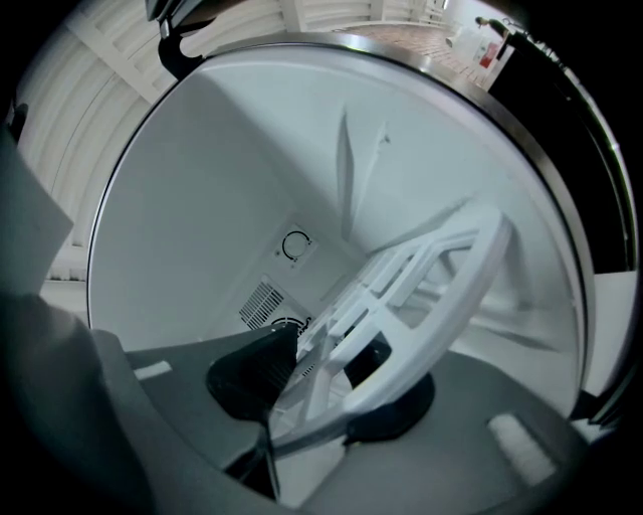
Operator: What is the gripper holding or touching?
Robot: A white plastic rack with openings
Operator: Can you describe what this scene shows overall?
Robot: A wide-angle view looks into a smooth, white, box-like interior with a slotted grille and a round fitting on its back wall. In front of it are grey gripper parts with black tips, around a white plastic rack with openings. Beyond the rim, part of a room with pale panelled surfaces can be seen.
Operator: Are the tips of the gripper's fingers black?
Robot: Yes, the fingertips are black.
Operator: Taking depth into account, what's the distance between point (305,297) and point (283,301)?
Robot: approx 37 millimetres
